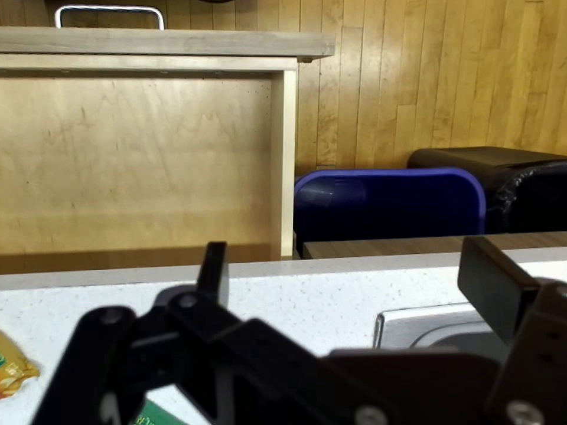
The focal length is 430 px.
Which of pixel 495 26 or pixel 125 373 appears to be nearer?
pixel 125 373

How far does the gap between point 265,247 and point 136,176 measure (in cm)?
18.4

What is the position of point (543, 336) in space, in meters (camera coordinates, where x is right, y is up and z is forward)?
(0.053, -0.025, 0.090)

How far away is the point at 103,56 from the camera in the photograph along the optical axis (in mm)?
383

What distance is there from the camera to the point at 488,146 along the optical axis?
53.20 inches

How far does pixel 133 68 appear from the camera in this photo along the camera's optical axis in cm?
39.3

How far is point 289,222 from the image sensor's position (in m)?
0.46

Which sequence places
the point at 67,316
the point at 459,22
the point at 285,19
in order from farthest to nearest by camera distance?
1. the point at 459,22
2. the point at 285,19
3. the point at 67,316

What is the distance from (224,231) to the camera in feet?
1.79

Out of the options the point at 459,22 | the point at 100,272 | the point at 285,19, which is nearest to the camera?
the point at 100,272

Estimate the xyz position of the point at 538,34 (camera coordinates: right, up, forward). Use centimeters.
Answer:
(73.6, 51.6, 127.9)

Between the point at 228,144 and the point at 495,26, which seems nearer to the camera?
the point at 228,144

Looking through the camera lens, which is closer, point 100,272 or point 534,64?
point 100,272

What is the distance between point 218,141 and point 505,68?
1118 millimetres

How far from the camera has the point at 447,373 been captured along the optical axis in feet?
0.29

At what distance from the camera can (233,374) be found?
90 millimetres

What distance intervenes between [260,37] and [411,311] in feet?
0.99

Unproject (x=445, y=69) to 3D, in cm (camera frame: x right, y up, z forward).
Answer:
(46.3, 41.1, 126.1)

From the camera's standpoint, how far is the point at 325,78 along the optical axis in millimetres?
1208

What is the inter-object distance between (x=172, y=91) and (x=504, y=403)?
479 mm

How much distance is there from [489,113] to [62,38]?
1.27m

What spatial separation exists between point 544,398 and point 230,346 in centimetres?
5.6

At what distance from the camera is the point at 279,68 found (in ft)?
1.36
